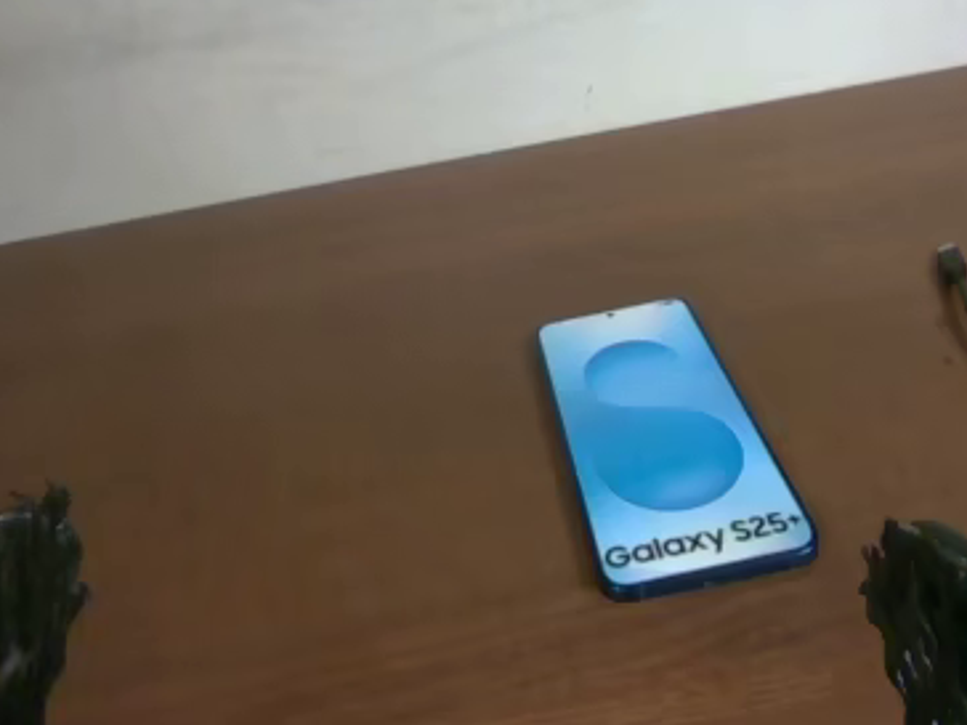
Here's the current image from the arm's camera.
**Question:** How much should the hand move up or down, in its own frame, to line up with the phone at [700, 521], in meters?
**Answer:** The TCP, moving up or down in the end effector's frame to center on the phone at [700, 521], needs to go 0.147 m down.

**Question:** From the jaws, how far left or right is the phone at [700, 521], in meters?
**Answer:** The lateral offset of the phone at [700, 521] from the gripper fingertips is 0.073 m to the right.

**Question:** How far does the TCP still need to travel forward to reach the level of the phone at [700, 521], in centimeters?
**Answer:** The gripper's remaining advance to be level with the phone at [700, 521] is 16.1 cm.

